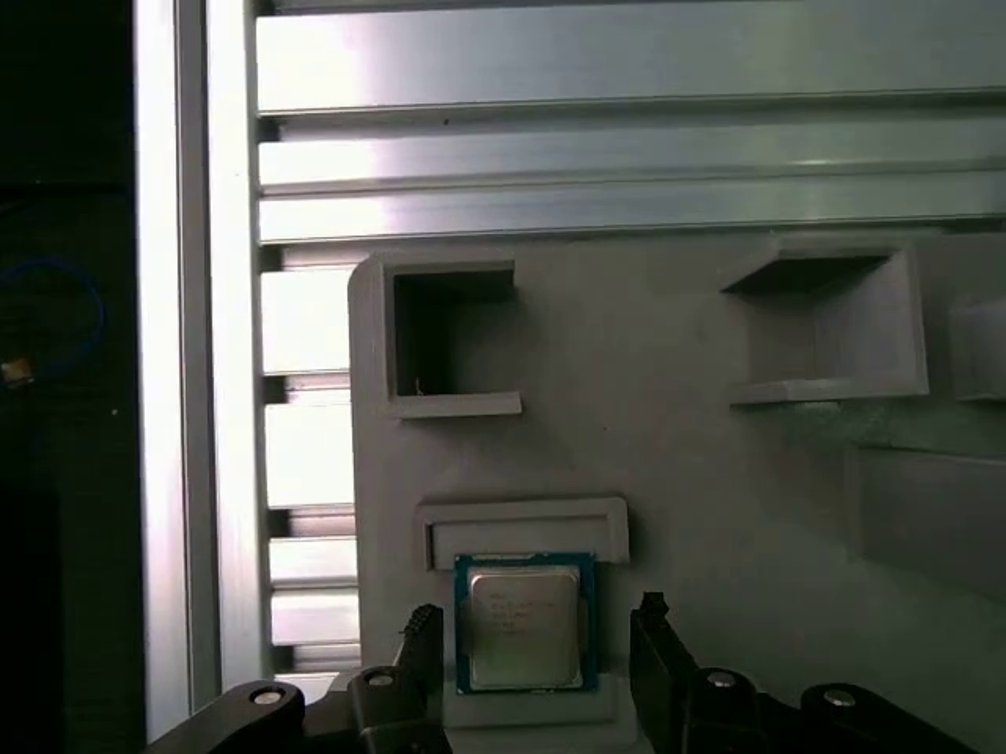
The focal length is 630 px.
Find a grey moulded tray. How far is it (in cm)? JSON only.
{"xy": [833, 313], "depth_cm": 16.9}
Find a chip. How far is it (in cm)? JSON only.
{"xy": [525, 605], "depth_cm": 16.4}
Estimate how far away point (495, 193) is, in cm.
19.1
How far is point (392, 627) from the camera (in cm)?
17.7
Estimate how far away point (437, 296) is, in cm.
16.9
